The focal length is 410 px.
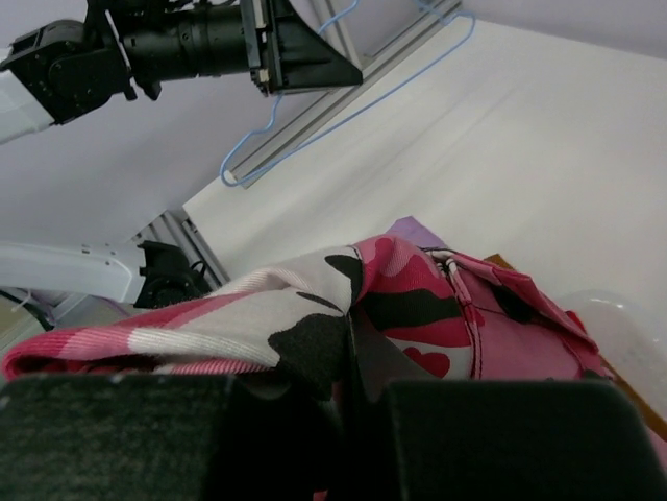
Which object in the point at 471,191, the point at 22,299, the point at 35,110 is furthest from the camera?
the point at 22,299

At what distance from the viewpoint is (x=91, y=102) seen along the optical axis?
35.1 cm

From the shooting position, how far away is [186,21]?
34.5 centimetres

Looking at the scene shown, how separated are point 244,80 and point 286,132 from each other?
124 mm

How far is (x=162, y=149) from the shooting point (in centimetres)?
75.2

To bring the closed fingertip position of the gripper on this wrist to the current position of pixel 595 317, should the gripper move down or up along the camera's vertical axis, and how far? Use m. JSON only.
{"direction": "down", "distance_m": 0.038}

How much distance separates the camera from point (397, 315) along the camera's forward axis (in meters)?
0.15

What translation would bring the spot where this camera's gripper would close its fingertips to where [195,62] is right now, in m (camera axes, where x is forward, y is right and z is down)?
(0.211, -0.126, -0.187)

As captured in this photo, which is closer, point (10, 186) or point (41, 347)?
point (41, 347)

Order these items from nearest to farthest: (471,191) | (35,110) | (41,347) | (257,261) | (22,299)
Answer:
(41,347)
(35,110)
(471,191)
(257,261)
(22,299)

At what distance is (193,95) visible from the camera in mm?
730

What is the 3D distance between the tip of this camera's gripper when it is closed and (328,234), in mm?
487

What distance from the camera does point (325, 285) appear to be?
0.368 feet

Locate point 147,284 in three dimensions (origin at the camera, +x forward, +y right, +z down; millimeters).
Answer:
(497, -234, 38)

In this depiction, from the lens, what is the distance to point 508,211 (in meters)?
0.54

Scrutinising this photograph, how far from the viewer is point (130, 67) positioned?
0.36m

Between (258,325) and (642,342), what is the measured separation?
35.2 centimetres

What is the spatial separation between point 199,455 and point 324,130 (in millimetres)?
796

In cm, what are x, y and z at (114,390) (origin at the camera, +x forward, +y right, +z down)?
(3.4, -1.9, 1.2)

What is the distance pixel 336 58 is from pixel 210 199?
48.9 cm

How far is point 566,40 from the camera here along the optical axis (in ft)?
2.26

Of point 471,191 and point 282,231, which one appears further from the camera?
point 282,231

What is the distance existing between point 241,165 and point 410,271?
0.66 metres

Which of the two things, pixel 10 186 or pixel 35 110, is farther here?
pixel 10 186

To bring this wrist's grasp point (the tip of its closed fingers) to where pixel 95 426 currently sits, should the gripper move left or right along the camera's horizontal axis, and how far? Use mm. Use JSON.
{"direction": "left", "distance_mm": 18}

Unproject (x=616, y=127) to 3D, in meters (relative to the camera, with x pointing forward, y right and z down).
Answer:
(0.551, 0.380, -0.171)

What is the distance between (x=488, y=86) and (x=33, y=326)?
946 millimetres
